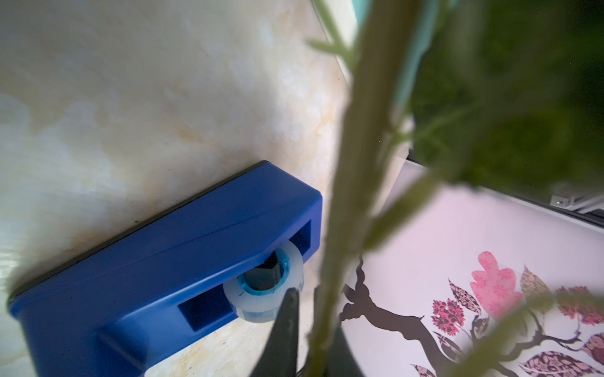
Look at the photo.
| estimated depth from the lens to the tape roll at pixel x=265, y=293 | 119 millimetres. |
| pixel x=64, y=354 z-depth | 81 millimetres. |
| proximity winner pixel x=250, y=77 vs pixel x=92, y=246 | Pixel x=92, y=246. |
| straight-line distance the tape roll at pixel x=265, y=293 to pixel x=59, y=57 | 132 millimetres. |
